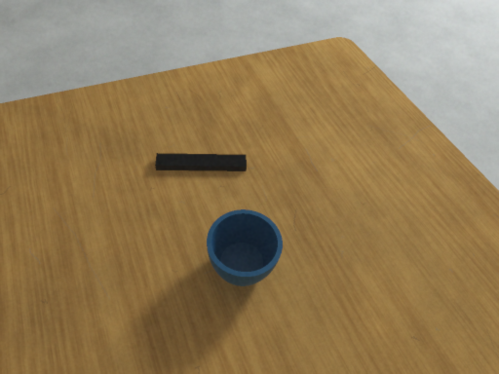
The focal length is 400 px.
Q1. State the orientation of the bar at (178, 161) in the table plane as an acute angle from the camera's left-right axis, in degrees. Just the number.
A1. 3

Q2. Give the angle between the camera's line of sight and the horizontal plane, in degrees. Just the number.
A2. 53

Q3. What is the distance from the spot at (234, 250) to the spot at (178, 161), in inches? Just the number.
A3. 4

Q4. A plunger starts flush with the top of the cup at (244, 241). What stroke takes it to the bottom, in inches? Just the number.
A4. 1

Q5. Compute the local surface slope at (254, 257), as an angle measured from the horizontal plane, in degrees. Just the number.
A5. 0

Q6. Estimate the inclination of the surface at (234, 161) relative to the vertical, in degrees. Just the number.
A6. 88

